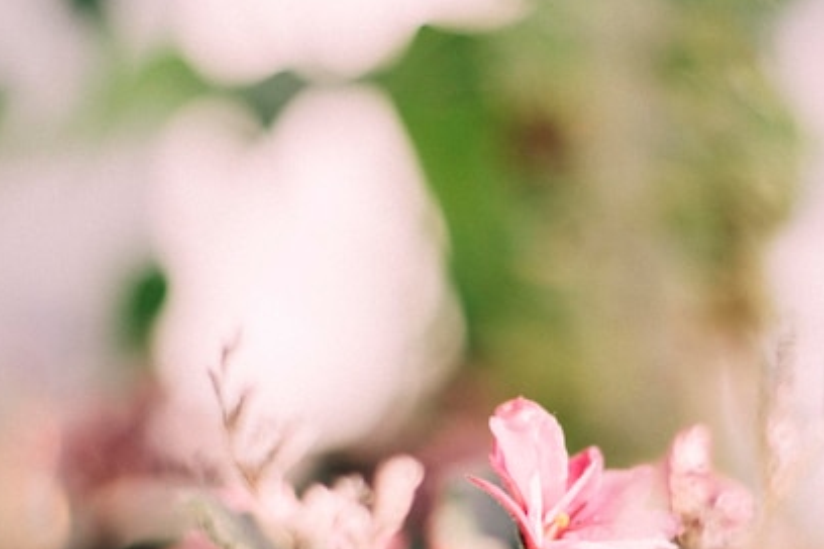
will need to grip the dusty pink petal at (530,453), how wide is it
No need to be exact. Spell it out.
Eleven millimetres

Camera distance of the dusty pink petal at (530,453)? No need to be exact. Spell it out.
Two hundred seventy-two millimetres

